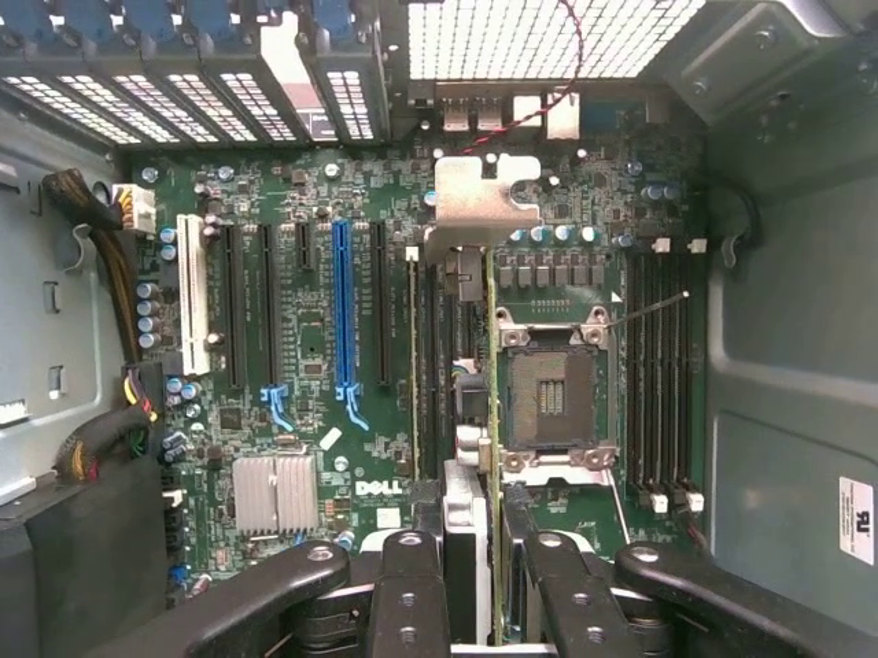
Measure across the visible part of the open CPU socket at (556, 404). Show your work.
Physical size ≈ 8.8 cm
Edges: (554, 322), (558, 478)
Apparent size = √((558 - 554)² + (478 - 322)²) = 156 px
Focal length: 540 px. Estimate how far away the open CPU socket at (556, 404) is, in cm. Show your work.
Depth = focal length × physical size / apparent size = 540 × 8.8 / 156 = 30.5 cm
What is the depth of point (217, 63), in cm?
19.5
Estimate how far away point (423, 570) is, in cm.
9.8
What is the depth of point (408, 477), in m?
0.310
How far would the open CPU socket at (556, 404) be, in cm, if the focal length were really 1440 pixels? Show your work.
Depth = focal length × physical size / apparent size = 1440 × 8.8 / 156 = 81.2 cm
